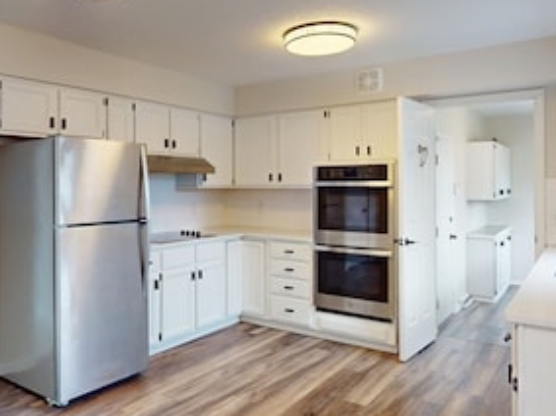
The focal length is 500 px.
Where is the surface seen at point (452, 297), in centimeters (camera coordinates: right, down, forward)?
(172, 90, 569)

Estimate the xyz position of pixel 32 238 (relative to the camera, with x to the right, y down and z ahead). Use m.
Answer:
(-1.62, 0.20, 3.01)

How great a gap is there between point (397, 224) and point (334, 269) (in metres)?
0.69

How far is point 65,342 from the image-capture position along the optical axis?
296 centimetres

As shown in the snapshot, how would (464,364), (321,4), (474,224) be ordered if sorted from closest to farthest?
1. (321,4)
2. (464,364)
3. (474,224)

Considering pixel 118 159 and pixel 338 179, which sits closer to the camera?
pixel 118 159

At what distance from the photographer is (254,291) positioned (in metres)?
4.93

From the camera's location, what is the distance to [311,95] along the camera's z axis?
4.87 metres

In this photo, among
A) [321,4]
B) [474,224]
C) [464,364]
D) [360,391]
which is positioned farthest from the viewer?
[474,224]

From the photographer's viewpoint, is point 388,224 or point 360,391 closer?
point 360,391

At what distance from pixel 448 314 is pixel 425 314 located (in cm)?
119

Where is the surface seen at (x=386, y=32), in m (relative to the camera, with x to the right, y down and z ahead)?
(0.70, -1.23, 3.60)

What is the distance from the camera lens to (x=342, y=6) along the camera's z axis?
304cm

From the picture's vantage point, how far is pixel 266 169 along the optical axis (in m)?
5.14

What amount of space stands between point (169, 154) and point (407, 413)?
2.74 metres

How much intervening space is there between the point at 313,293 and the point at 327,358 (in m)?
0.62

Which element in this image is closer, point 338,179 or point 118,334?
point 118,334

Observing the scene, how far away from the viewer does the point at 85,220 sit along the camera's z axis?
10.1ft

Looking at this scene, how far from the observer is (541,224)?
4.21 m

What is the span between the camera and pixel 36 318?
3.03 m

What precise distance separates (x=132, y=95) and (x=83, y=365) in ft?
7.15

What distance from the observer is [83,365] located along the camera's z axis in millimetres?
3068

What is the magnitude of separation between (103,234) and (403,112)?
244 centimetres
